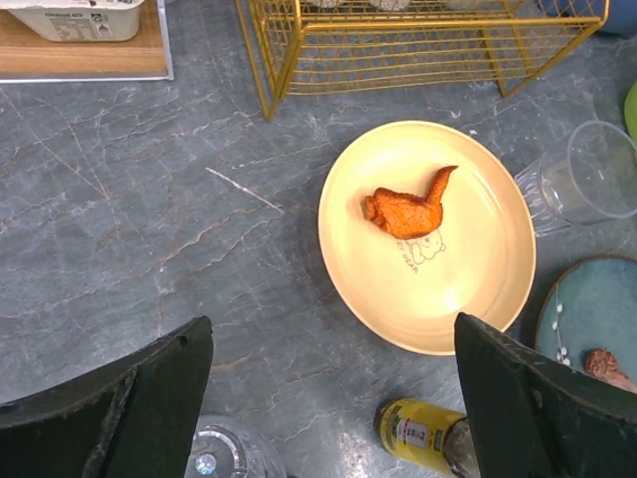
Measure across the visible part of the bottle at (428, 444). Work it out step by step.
True span ≈ 3.8 cm
Opposite edges: (422, 465), (440, 407)
Span in pixels = √((440 − 422)² + (465 − 407)²) = 61 px
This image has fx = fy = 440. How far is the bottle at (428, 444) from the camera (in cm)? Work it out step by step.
Distance from the camera = focal length × true span ÷ span in pixels = 440 × 3.8 ÷ 61 = 27.4 cm
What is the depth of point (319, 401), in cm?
33.6
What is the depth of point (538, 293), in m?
0.415
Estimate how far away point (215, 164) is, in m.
0.349
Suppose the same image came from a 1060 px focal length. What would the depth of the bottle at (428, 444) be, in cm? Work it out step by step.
Distance from the camera = focal length × true span ÷ span in pixels = 1060 × 3.8 ÷ 61 = 66.0 cm
